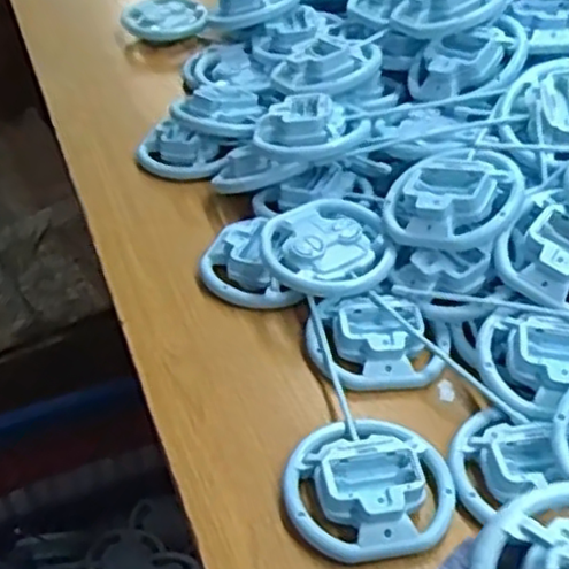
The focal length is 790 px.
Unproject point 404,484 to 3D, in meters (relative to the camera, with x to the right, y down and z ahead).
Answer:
(0.073, 0.122, 0.478)

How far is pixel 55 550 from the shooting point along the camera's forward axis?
107.1cm

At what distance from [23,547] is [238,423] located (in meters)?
0.67

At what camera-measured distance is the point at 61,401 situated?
3.293 ft

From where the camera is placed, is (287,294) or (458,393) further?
(287,294)

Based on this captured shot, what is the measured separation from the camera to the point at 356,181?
73.3 cm

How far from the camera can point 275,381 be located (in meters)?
0.57

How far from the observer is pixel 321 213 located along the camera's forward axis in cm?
67.3

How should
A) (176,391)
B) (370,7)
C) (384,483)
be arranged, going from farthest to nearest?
1. (370,7)
2. (176,391)
3. (384,483)

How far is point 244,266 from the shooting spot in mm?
654

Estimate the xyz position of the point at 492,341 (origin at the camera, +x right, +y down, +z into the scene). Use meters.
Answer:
(0.149, 0.042, 0.570)

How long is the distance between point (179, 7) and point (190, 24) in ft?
0.17

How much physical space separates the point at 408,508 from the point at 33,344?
0.94 m

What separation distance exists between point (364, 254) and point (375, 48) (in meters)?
0.24

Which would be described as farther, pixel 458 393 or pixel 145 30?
pixel 145 30

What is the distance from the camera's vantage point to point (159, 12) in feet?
3.47

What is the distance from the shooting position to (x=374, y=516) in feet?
1.51

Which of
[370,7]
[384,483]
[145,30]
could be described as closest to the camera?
[384,483]

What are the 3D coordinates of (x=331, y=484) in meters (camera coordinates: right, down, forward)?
(0.029, 0.123, 0.479)

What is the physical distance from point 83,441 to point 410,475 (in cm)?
67.3

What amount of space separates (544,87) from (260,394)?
13.44 inches

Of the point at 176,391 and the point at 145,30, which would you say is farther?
the point at 145,30

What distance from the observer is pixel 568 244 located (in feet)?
1.90
